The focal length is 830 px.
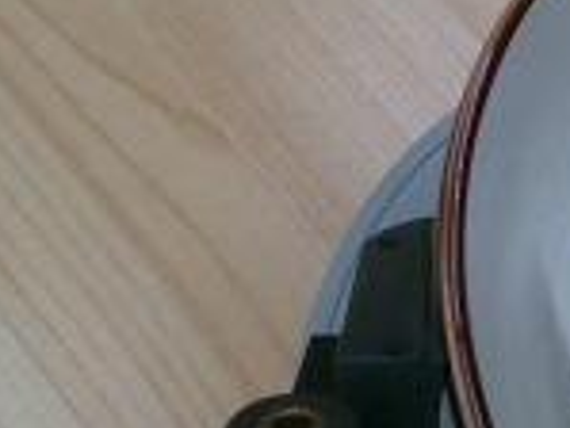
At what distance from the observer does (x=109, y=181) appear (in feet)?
0.538

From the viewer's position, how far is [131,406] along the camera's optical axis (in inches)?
5.68

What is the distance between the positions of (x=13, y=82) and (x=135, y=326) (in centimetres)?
5.9

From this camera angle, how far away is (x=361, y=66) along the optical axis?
16.8cm

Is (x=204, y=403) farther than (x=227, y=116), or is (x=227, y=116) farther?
(x=227, y=116)

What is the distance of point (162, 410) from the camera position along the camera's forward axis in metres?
0.143

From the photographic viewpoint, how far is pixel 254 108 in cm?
16.7

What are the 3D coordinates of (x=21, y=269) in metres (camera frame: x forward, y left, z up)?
(0.158, 0.045, -0.010)

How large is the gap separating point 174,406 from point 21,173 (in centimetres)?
5.5

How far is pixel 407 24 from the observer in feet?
0.562

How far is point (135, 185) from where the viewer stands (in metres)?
0.163

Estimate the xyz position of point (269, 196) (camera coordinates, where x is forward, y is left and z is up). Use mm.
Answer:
(158, 2, 3)

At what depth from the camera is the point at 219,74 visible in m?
0.172

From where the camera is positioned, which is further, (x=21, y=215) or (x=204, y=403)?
(x=21, y=215)

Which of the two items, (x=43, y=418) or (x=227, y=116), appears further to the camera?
(x=227, y=116)

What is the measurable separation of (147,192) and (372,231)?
0.043 meters

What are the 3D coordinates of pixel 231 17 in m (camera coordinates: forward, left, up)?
(0.177, 0.010, 0.040)

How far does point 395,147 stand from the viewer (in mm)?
159

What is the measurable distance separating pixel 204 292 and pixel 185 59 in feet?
0.166

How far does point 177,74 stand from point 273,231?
40 mm

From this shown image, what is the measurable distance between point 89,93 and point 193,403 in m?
0.067
